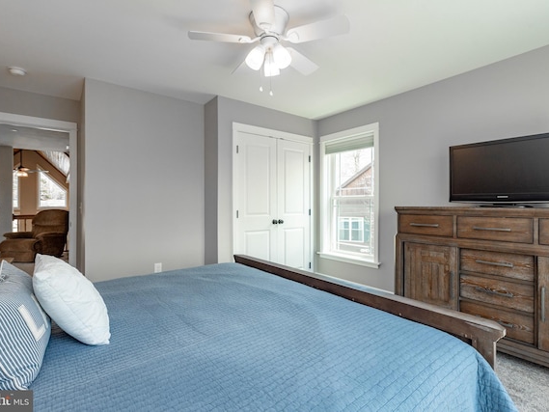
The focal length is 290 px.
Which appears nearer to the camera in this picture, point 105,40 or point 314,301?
point 314,301

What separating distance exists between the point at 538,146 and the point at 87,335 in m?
3.07

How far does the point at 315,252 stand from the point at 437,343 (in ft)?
11.4

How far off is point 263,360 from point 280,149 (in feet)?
11.2

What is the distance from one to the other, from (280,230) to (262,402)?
133 inches

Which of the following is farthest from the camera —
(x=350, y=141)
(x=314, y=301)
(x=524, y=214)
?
(x=350, y=141)

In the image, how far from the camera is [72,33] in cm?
224

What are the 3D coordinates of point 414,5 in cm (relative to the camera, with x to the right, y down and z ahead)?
(91, -131, 192)

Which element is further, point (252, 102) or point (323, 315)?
point (252, 102)

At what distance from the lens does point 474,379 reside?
39.8 inches

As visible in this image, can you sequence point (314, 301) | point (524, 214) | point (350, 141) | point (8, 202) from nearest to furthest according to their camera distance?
1. point (314, 301)
2. point (524, 214)
3. point (350, 141)
4. point (8, 202)

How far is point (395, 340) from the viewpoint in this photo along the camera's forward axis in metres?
1.07

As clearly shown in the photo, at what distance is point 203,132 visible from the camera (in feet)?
12.6

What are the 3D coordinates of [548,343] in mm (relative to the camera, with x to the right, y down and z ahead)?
(1829, 915, 1961)

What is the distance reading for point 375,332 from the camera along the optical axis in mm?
1127

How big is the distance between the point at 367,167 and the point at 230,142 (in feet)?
6.04

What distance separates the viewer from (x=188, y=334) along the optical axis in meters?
1.11

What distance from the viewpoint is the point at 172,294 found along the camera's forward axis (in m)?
1.60

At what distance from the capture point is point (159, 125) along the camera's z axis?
350 centimetres

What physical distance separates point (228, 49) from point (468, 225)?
2.44 metres

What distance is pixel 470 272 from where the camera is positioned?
7.70 ft

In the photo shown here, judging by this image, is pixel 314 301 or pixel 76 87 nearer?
pixel 314 301

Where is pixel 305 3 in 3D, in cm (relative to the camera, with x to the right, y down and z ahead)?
(20, -132, 192)
